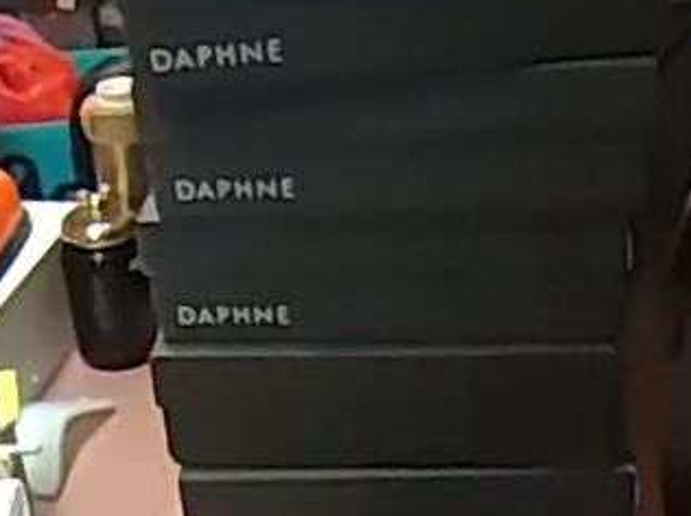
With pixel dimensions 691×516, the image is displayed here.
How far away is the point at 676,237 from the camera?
1297mm

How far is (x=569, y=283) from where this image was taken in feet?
2.734

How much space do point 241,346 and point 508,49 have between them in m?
0.255

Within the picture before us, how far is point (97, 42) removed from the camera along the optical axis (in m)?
1.443

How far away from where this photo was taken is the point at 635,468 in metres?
0.888

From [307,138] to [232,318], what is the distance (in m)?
0.138

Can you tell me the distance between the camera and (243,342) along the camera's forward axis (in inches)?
34.04

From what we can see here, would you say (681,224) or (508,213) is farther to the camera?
(681,224)

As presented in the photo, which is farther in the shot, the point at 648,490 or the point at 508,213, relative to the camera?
the point at 648,490

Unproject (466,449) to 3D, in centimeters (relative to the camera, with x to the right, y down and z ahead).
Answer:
(7.8, 12.3, 88.4)

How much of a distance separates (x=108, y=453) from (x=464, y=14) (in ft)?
1.595

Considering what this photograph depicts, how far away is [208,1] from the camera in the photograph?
0.738 metres

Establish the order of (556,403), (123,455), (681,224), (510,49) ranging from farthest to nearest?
(681,224) → (123,455) → (556,403) → (510,49)

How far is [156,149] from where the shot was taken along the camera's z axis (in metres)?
0.793

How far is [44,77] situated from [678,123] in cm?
61.7

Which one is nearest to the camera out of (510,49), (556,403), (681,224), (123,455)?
(510,49)

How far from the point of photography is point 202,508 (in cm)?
91.5

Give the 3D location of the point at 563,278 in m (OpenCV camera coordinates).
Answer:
(0.132, 0.012, 0.831)

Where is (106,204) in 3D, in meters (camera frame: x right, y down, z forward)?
(-0.201, -0.045, 1.123)

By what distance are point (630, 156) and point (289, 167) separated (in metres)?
0.201

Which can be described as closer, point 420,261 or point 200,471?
point 420,261

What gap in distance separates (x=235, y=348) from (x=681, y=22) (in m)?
0.551

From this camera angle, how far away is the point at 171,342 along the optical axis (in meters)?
0.870
